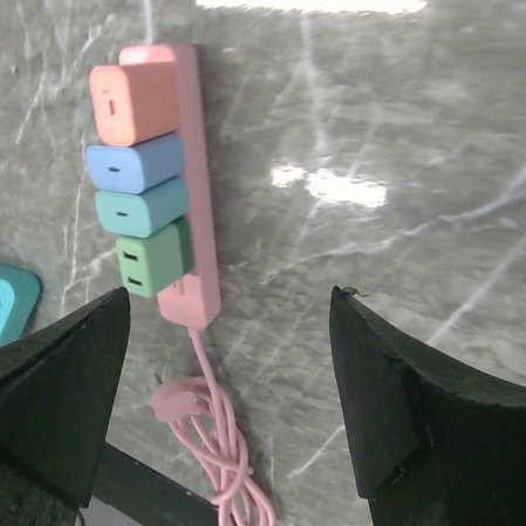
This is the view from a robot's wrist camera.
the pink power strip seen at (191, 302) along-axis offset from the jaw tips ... 10.4 cm.
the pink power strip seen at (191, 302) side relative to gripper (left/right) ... Left.
